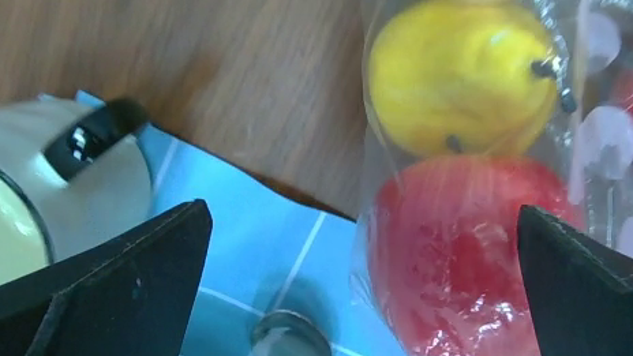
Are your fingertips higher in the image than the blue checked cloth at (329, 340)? Yes.
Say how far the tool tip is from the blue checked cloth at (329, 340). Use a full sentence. From the fingertips, the distance to the blue checked cloth at (329, 340) comes to 0.166m.
